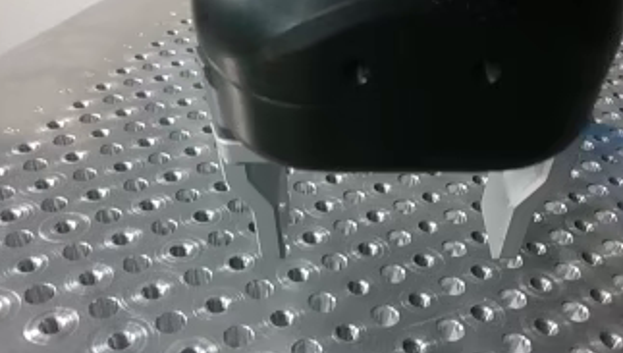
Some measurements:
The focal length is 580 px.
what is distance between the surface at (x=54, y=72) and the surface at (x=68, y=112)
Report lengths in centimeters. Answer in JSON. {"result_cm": 4.5}
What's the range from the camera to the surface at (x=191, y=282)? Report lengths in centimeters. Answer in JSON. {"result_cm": 18.3}
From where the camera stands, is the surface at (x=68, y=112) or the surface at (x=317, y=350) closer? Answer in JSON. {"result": "surface at (x=317, y=350)"}
